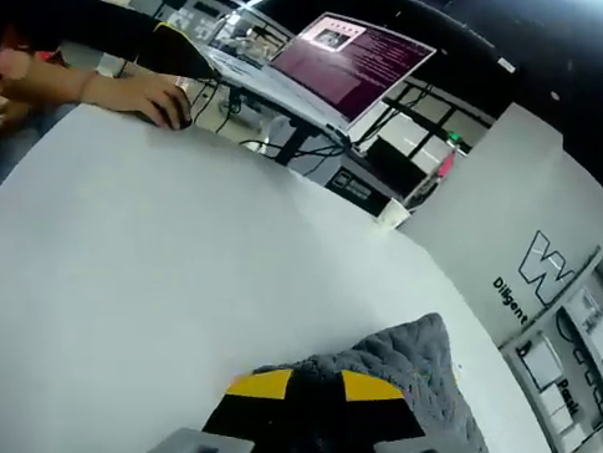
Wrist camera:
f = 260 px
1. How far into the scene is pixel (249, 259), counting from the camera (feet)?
Close to 0.8 feet.
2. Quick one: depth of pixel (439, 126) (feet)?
That's 11.0 feet.
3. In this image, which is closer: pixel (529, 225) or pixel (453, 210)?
Pixel (529, 225) is the nearer one.
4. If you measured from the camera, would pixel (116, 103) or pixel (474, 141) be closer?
Pixel (116, 103) sits closer.
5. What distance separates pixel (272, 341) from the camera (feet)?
The depth is 0.6 feet.
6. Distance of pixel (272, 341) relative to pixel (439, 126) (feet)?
Estimated: 13.6 feet.
